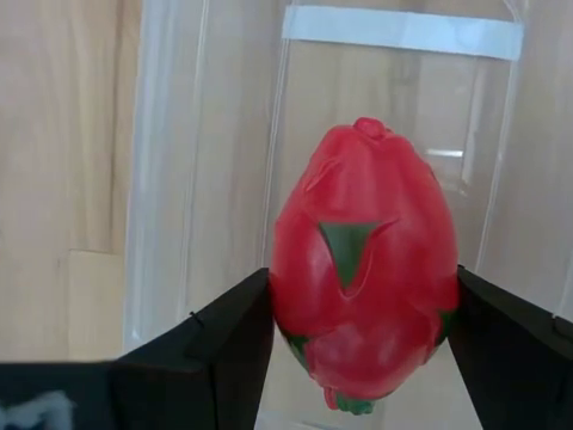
How far apart are the surface at (438, 59) and the surface at (166, 99) in real space, point to point? -> 11 cm
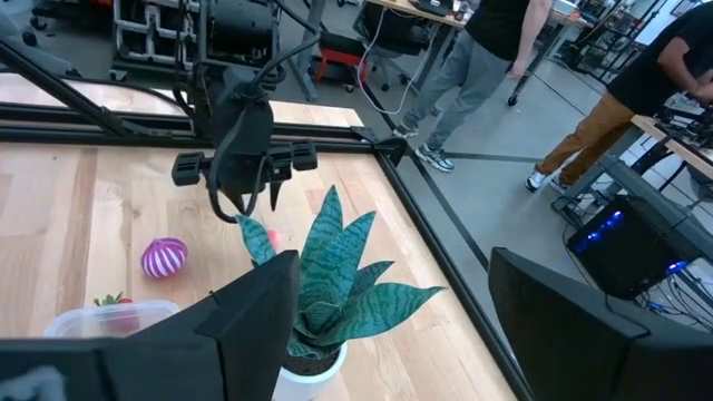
How far apart are the surface at (9, 134) and the surface at (375, 380) in real space, point to point? -> 66 cm
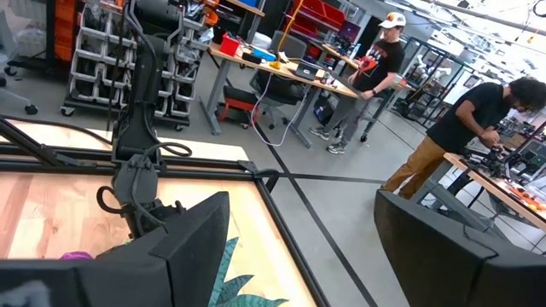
How far apart are the surface at (351, 157) and the surface at (219, 173) in real space, point to point? -> 306 cm
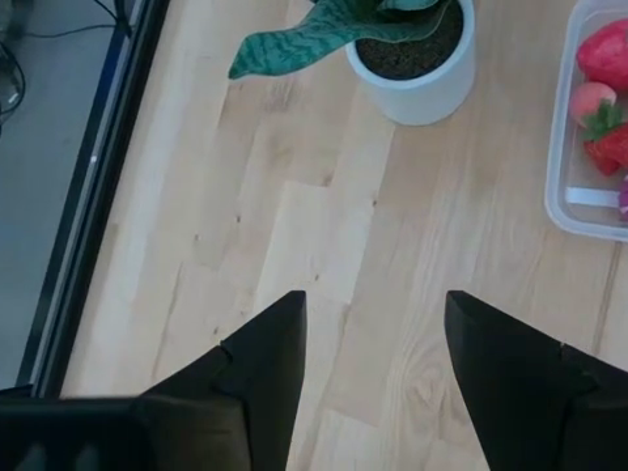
How far apart are the surface at (30, 209) and the surface at (206, 406) in real space, point to point? -> 215 cm
